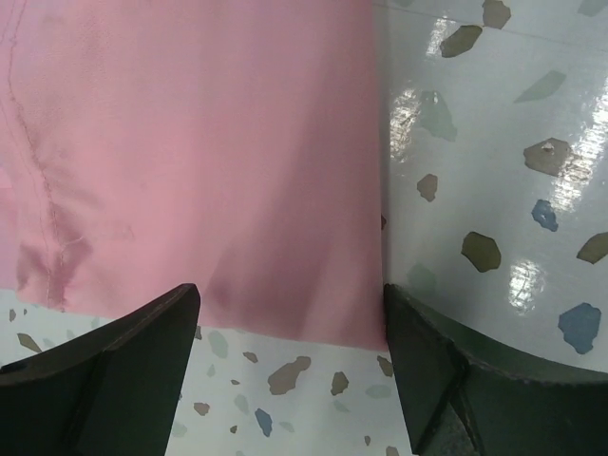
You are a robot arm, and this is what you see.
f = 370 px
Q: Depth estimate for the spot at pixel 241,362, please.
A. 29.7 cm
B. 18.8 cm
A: B
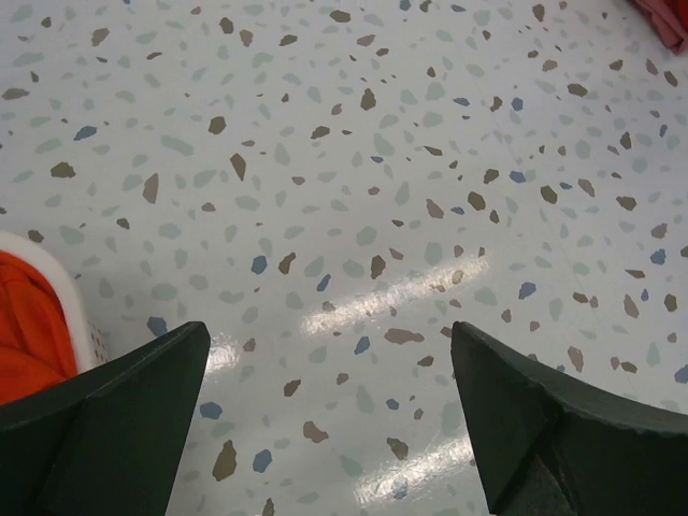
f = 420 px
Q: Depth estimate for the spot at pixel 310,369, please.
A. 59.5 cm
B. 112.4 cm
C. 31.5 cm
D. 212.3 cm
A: C
